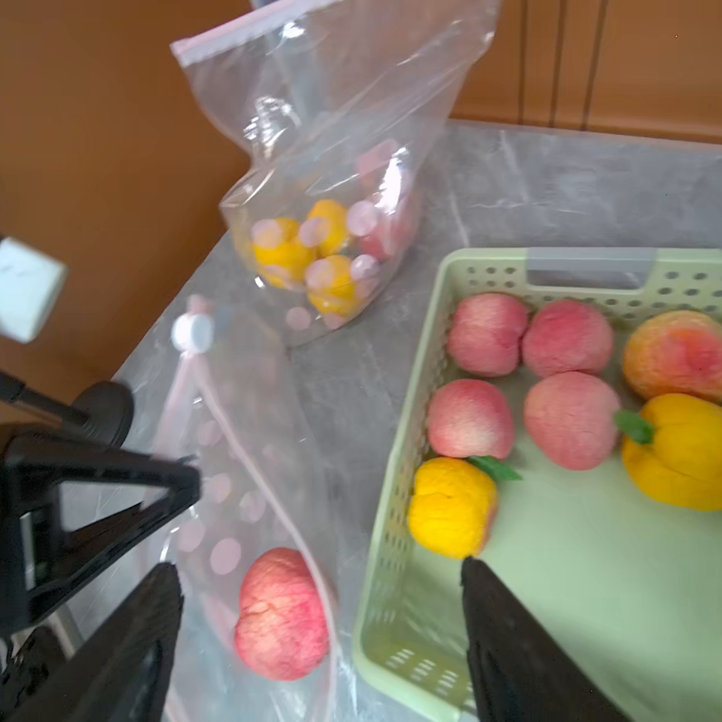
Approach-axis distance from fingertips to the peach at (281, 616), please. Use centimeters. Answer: The forward offset of the peach at (281, 616) from the gripper's fingertips along the tool axis is 6.9 centimeters.
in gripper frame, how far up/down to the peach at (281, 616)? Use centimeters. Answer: The gripper's vertical error to the peach at (281, 616), expressed in its own frame, is 12.1 centimeters down.
